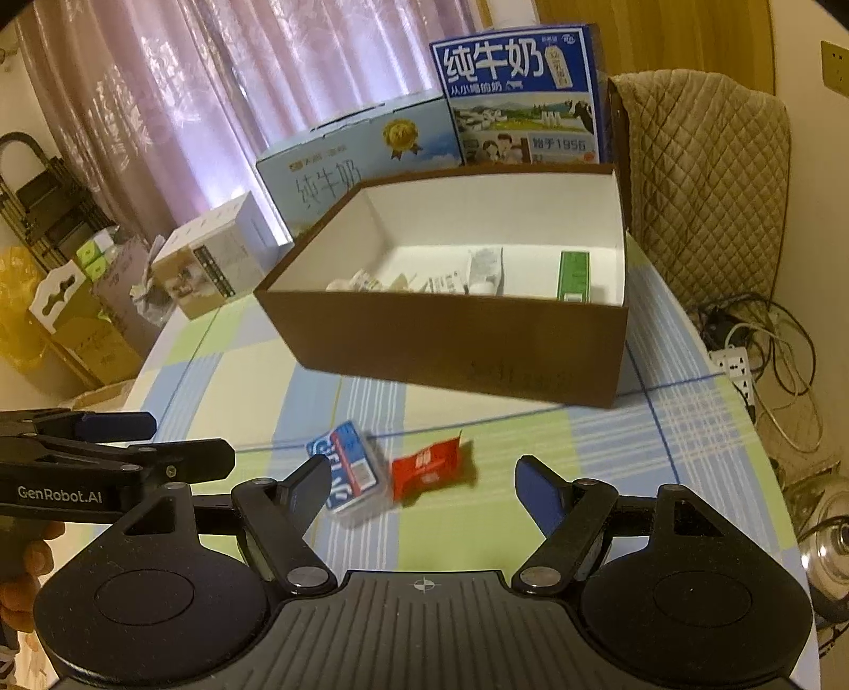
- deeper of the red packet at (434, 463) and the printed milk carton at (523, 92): printed milk carton
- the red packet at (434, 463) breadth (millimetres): 31
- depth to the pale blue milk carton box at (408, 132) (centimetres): 46
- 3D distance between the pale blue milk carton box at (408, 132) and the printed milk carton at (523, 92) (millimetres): 166
